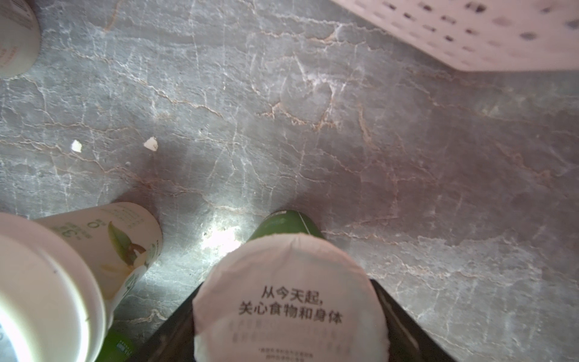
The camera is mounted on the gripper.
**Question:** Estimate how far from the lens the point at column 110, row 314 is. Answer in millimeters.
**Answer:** ~85 millimeters

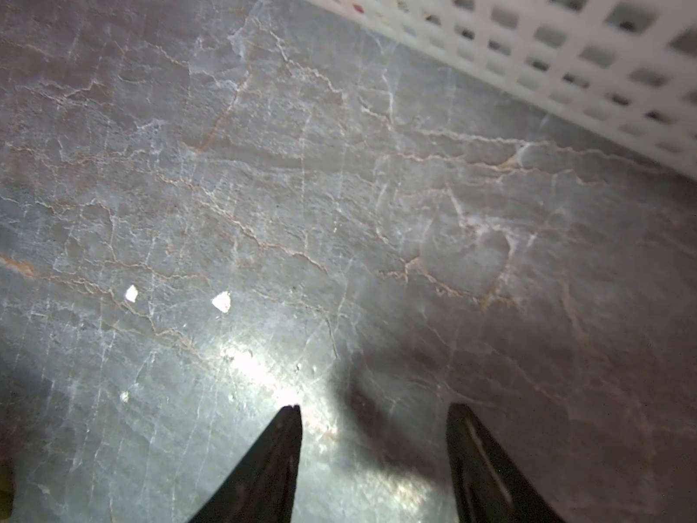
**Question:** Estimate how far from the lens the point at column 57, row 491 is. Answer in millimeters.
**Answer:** ~150 millimeters

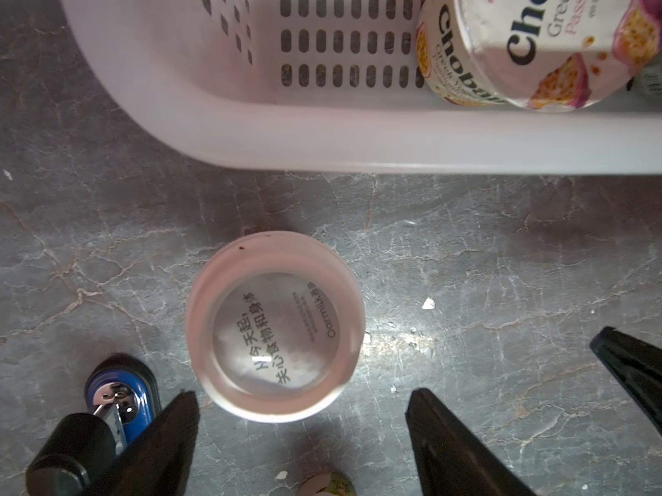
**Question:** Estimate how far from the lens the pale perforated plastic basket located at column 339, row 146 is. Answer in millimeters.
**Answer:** ~67 millimeters

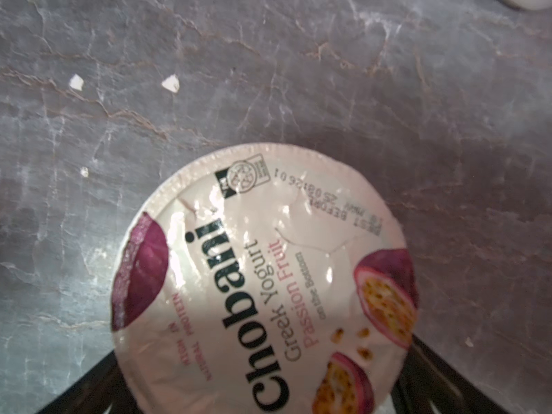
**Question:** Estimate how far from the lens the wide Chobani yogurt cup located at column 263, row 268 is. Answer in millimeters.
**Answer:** ~69 millimeters

